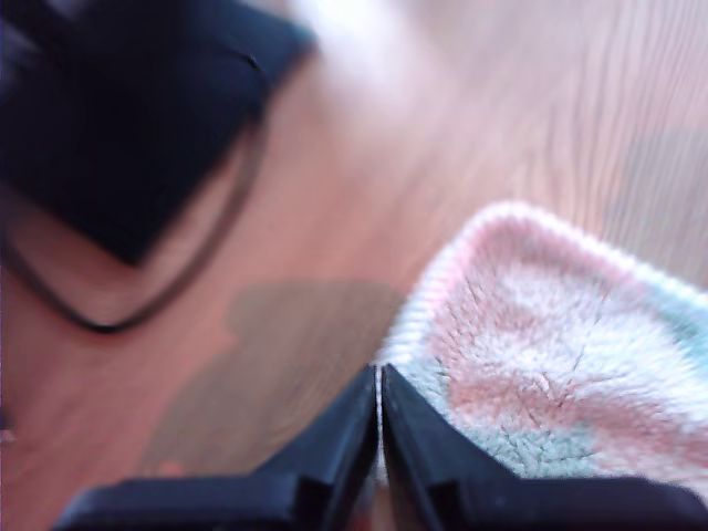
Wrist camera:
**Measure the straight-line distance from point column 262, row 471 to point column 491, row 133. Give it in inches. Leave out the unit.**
9.1

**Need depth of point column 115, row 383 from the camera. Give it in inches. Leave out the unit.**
9.9

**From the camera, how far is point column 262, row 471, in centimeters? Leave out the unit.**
8.0

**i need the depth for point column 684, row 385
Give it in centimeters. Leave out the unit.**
19.4

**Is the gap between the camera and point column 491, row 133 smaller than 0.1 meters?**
no

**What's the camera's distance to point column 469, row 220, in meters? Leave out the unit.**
0.251

